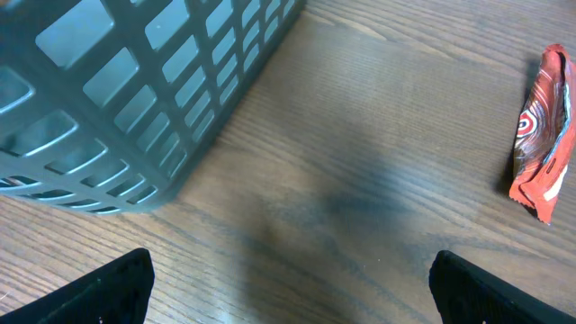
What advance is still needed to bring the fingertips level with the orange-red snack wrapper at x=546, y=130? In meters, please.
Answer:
roughly 0.157 meters
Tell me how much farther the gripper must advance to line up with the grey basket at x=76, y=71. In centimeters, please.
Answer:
roughly 2.9 centimeters
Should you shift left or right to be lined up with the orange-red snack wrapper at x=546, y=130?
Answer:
right
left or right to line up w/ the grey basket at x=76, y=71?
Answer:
left
